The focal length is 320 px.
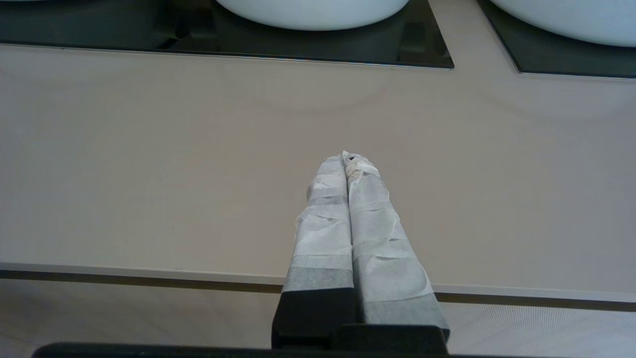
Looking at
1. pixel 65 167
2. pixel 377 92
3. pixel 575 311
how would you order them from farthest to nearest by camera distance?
pixel 377 92 → pixel 65 167 → pixel 575 311

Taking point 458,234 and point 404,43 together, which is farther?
point 404,43

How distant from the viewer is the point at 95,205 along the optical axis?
0.246 m

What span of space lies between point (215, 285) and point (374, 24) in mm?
370

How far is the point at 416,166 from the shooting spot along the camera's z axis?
0.917 feet

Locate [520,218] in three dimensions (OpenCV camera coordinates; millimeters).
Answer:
(160, 31, 251)

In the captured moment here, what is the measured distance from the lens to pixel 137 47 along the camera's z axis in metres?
0.372

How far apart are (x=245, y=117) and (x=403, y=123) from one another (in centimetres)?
15.2

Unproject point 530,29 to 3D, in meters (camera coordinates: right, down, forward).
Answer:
(0.283, -0.199, 0.421)

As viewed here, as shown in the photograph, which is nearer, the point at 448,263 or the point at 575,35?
the point at 448,263

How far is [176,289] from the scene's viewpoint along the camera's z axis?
0.213 m

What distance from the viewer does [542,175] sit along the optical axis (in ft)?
0.913

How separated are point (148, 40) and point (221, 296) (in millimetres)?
326

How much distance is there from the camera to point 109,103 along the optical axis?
0.316 meters

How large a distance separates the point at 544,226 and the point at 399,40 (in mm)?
269

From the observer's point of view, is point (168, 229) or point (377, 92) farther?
point (377, 92)

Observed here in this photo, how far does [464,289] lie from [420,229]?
0.163 ft

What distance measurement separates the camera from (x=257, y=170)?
0.889 ft

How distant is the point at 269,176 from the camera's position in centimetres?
26.8

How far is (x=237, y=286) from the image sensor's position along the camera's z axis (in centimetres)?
21.4

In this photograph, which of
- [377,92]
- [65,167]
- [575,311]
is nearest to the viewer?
[575,311]

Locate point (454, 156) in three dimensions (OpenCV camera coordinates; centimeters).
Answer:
(12.3, -2.0, 28.7)

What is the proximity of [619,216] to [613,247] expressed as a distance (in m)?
0.035
